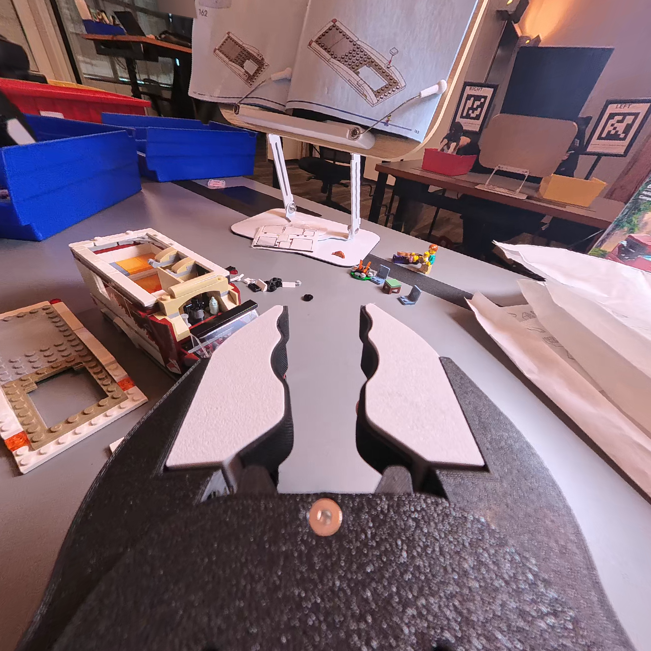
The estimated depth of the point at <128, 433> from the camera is 17 centimeters.
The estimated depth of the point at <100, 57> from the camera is 414 centimeters.
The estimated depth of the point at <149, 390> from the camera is 20 centimeters.
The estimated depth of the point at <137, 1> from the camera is 412 centimeters.
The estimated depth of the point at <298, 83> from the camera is 31 centimeters.
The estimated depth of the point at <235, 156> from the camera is 70 centimeters.
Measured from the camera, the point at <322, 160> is 241 centimeters away.
